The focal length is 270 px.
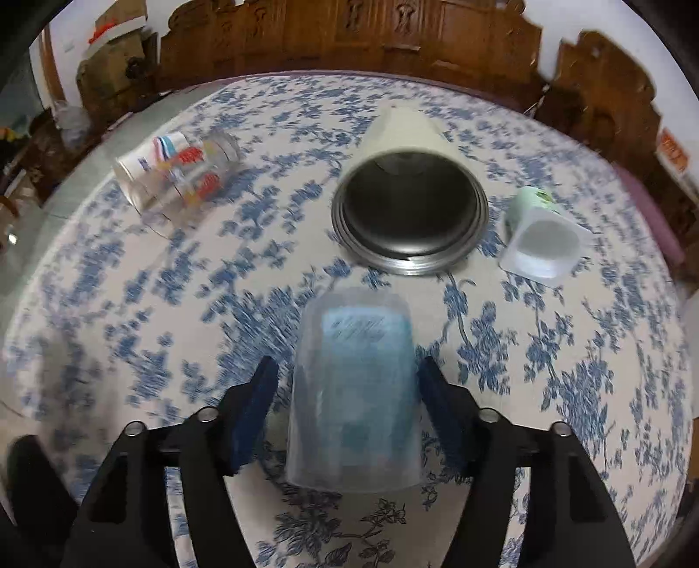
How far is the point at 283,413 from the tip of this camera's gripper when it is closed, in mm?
47

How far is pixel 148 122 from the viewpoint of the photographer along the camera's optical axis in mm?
431

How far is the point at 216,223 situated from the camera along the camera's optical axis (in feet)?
0.69

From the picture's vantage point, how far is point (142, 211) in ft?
0.74

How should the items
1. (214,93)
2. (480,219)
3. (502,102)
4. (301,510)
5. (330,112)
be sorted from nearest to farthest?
(301,510) < (480,219) < (330,112) < (214,93) < (502,102)

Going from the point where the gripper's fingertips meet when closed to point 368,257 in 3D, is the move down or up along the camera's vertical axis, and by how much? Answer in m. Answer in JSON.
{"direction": "up", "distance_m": 0.060}

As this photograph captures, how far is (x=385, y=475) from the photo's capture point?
0.09 metres

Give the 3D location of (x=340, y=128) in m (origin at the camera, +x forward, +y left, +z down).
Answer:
(0.298, 0.010, -0.211)

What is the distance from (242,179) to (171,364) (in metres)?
0.19

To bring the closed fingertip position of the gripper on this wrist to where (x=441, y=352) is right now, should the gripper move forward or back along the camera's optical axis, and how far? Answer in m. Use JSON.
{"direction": "forward", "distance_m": 0.024}

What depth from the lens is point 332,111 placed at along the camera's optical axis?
33.4cm

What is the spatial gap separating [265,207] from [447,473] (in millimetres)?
237

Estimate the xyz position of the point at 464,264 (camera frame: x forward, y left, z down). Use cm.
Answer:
(18.6, -8.6, -2.2)

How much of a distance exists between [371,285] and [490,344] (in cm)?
8.8

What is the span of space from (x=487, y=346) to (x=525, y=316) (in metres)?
0.04

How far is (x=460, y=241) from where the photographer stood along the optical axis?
0.16 metres

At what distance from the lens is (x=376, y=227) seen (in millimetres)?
178

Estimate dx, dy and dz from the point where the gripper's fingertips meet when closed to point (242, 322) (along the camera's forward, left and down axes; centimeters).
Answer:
(3.3, 6.9, -1.8)

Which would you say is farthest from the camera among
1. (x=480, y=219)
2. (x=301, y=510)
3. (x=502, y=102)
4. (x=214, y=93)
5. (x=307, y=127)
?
(x=502, y=102)

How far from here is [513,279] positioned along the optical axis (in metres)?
0.18

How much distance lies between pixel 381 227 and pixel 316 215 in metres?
0.06

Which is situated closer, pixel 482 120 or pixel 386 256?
pixel 386 256

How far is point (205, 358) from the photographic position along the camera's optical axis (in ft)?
0.49

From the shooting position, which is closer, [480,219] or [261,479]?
[261,479]

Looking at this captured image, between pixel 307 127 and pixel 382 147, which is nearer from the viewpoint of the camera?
pixel 382 147

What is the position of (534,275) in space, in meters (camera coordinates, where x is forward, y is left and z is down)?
(0.177, -0.148, -0.015)

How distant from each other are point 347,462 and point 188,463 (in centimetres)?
5.7
